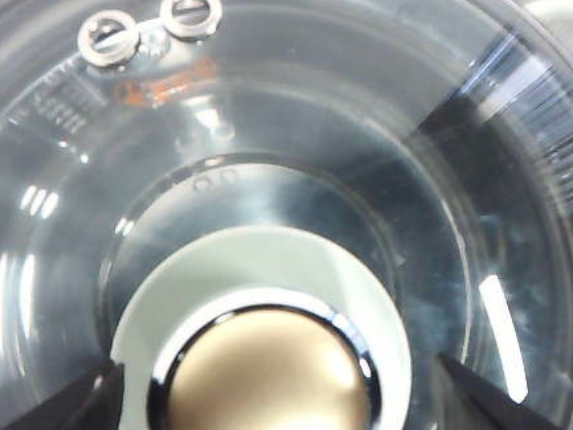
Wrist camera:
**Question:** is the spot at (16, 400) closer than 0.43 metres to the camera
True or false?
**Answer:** true

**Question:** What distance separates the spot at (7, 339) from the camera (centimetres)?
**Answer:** approximately 22.7 centimetres

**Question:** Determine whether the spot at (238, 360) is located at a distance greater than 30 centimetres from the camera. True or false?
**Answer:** false

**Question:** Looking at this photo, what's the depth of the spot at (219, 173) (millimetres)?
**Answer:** approximately 269 millimetres

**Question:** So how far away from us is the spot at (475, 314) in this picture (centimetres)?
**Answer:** approximately 26.1 centimetres

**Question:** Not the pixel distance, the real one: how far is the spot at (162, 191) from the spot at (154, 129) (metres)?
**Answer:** approximately 0.037 metres

